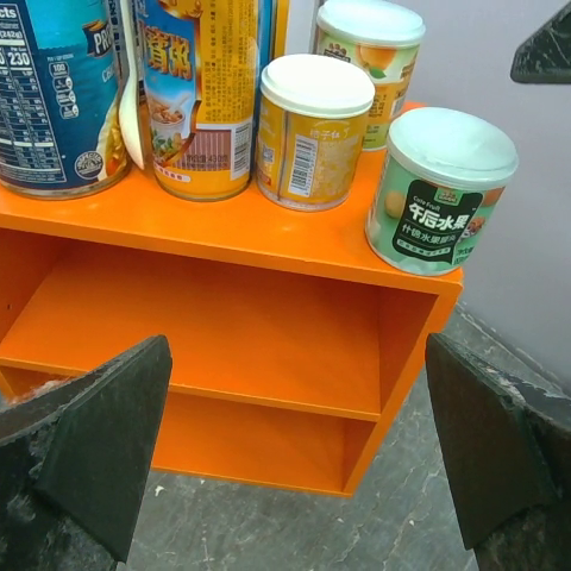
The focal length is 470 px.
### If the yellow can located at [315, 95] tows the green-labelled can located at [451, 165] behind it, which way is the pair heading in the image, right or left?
Left

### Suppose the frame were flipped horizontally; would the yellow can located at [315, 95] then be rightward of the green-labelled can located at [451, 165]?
Yes

